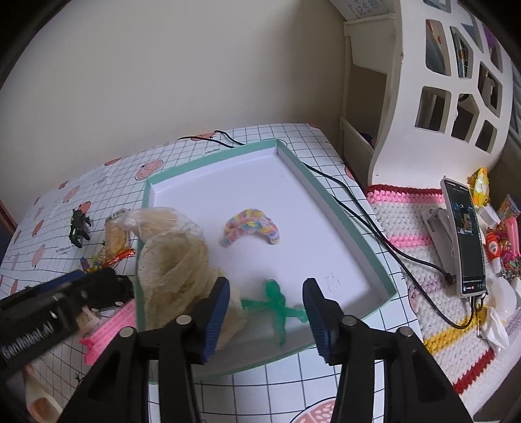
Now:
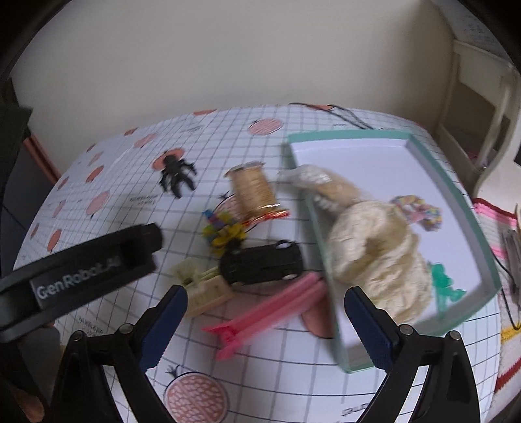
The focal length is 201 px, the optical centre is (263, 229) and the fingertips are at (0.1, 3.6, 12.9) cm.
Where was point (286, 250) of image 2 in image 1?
[119, 283]
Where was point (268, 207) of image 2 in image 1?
[118, 249]
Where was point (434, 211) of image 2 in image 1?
[266, 221]
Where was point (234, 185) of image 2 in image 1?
[107, 233]
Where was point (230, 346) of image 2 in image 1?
[90, 353]
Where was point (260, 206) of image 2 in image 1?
[114, 249]
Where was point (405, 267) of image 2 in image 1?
[187, 291]
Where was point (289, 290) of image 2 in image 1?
[118, 314]
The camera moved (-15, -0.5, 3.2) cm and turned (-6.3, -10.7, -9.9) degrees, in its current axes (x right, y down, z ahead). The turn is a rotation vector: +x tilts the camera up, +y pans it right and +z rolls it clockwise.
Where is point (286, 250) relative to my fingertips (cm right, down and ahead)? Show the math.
Match in image 1: (119, 283)
Lens distortion: too large to triangulate
Depth: about 17.2 cm
Right of the camera = (x - centre x) * depth / focal length = (286 - 263) * 17.2 / 201 = 2.0 cm
Down from the camera = (y - centre y) * depth / focal length = (250 - 229) * 17.2 / 201 = 1.8 cm
Offset = (right, down, depth) - fingertips = (2.0, 1.8, 17.2) - (0.1, 3.6, 12.9) = (1.9, -1.8, 4.3) cm
Between the fingers? no
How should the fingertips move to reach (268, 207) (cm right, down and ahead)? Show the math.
Match in image 1: (118, 249)
Lens distortion: too large to triangulate
Depth: about 20.7 cm
Right of the camera = (x - centre x) * depth / focal length = (268 - 263) * 20.7 / 201 = 0.5 cm
Down from the camera = (y - centre y) * depth / focal length = (207 - 229) * 20.7 / 201 = -2.3 cm
Offset = (right, down, depth) - fingertips = (0.5, -2.3, 20.7) - (0.1, 3.6, 12.9) = (0.4, -5.9, 7.8) cm
Between the fingers? no
